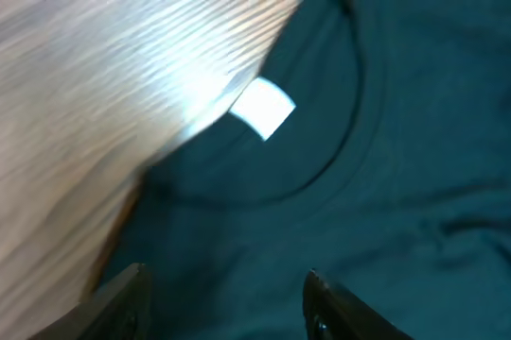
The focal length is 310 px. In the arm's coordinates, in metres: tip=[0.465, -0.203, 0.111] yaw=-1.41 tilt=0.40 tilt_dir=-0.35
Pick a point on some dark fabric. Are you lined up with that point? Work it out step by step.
Dark fabric: at (379, 189)
Spot straight below the gripper: (192, 200)
Error right in the image ≈ 0.147 m
Error up in the image ≈ 0.005 m
Image right, in the arm's axes = (cos(yaw), sin(yaw)) = (cos(-1.41), sin(-1.41)) = (0.160, -0.987)
Image up, in the arm's axes = (-sin(yaw), cos(yaw)) = (0.987, 0.160)
Move = error right × image right + error up × image up = 0.147 × (0.160, -0.987) + 0.005 × (0.987, 0.160) = (0.028, -0.144) m
Goal = tip + move = (0.465, -0.203) + (0.028, -0.144) = (0.493, -0.347) m
Distance to move = √(0.028² + (-0.144)²) = 0.147 m
Lined up (within 0.02 m)? 0.147 ≥ 0.02, so no
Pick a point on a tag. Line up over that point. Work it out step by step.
Tag: at (263, 107)
Spot straight below the gripper: (192, 200)
Error right in the image ≈ 0.049 m
Error up in the image ≈ 0.065 m
Image right, in the arm's axes = (cos(yaw), sin(yaw)) = (cos(-1.41), sin(-1.41)) = (0.160, -0.987)
Image up, in the arm's axes = (-sin(yaw), cos(yaw)) = (0.987, 0.160)
Move = error right × image right + error up × image up = 0.049 × (0.160, -0.987) + 0.065 × (0.987, 0.160) = (0.072, -0.038) m
Goal = tip + move = (0.465, -0.203) + (0.072, -0.038) = (0.537, -0.241) m
Distance to move = √(0.072² + (-0.038)²) = 0.081 m
Lined up already (within 0.02 m)? 0.081 ≥ 0.02, so no
